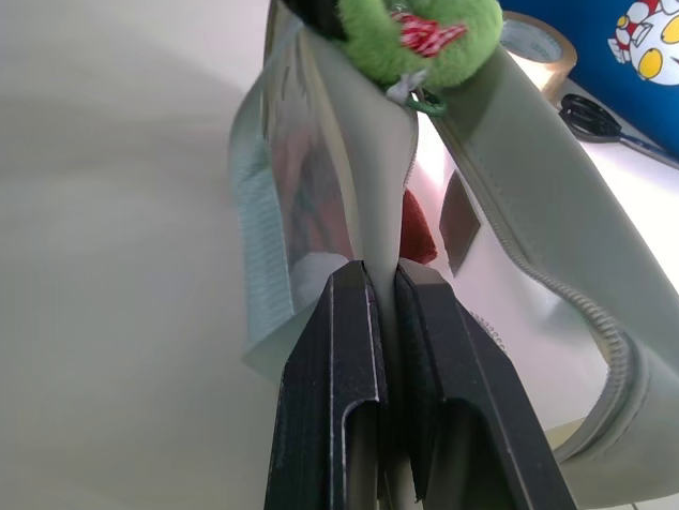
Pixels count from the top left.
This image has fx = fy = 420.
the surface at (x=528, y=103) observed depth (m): 0.125
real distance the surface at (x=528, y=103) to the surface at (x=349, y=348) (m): 0.102
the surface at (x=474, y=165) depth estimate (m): 0.127
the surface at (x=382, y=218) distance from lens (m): 0.095
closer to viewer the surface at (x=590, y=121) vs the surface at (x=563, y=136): surface at (x=563, y=136)
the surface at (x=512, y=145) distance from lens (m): 0.124
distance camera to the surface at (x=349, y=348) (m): 0.063
